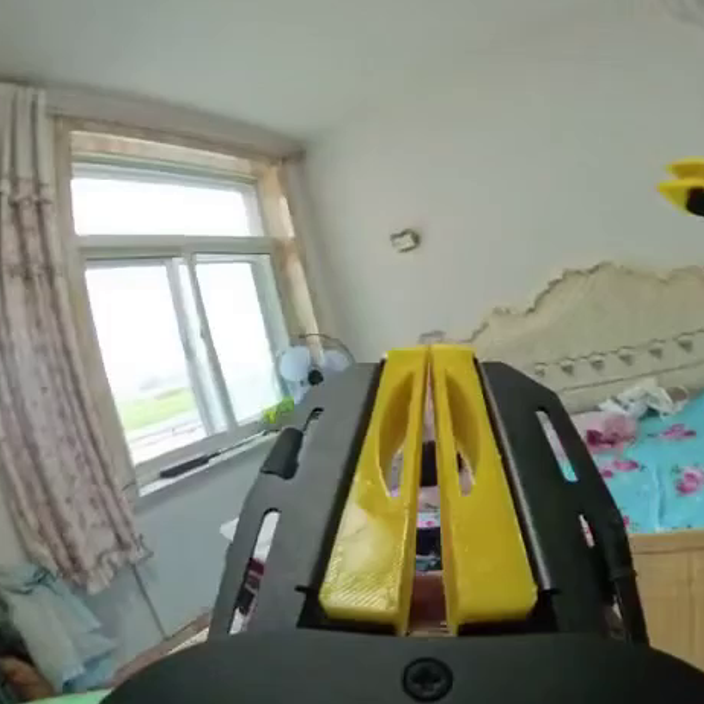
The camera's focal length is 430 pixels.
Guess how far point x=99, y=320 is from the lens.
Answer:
approximately 255 cm
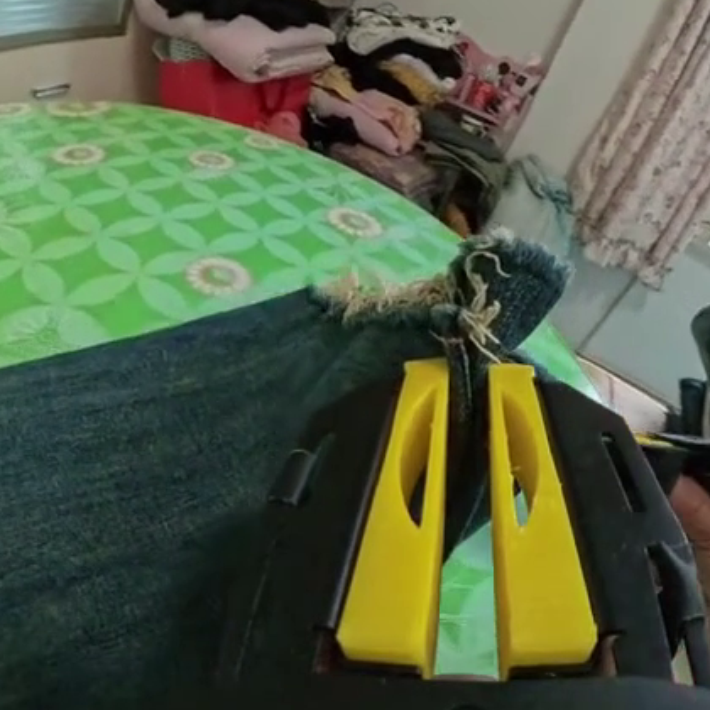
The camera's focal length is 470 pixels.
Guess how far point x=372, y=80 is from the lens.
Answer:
approximately 160 cm
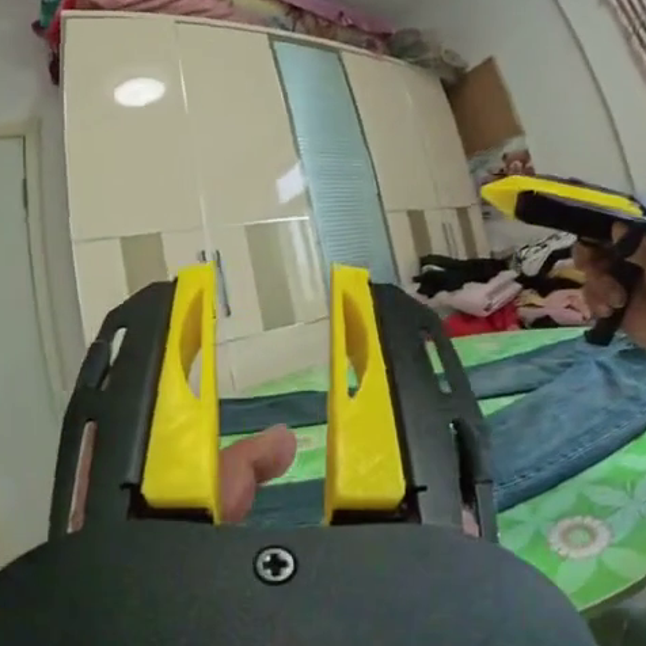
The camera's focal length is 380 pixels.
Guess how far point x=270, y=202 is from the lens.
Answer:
approximately 157 cm
